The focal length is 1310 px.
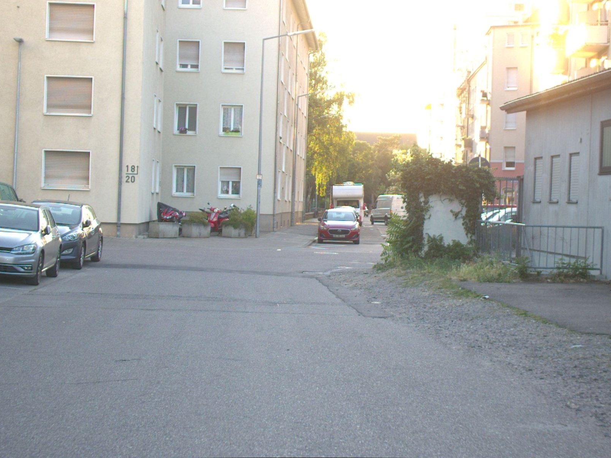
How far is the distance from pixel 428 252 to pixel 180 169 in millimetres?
35733

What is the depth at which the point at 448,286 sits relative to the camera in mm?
23786

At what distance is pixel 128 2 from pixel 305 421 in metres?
41.0

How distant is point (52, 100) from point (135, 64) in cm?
340

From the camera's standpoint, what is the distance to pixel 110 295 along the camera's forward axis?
71.8 ft

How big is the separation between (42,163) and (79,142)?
1.57m

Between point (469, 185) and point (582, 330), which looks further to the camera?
point (469, 185)

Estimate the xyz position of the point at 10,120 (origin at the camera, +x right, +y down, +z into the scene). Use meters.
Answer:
(-11.01, -4.02, 48.74)

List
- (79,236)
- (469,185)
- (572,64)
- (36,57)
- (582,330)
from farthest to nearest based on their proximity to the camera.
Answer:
(572,64)
(36,57)
(469,185)
(79,236)
(582,330)

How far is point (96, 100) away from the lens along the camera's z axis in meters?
49.1

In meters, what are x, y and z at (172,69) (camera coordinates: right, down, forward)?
(-5.88, -7.01, 57.70)

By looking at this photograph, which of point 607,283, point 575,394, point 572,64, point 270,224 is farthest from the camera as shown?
point 572,64

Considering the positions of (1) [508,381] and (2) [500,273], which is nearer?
(1) [508,381]

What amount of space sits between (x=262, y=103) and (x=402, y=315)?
46948 millimetres

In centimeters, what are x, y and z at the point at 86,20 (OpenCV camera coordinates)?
(-821, -777, 4902)

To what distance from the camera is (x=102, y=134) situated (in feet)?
160

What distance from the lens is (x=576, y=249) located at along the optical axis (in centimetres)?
2752

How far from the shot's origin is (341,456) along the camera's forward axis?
26.6 ft

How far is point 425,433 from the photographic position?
8860mm

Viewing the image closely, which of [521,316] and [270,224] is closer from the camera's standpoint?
[521,316]

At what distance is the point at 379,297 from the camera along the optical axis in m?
23.4

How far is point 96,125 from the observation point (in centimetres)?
4882

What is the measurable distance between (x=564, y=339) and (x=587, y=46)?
51.9 meters
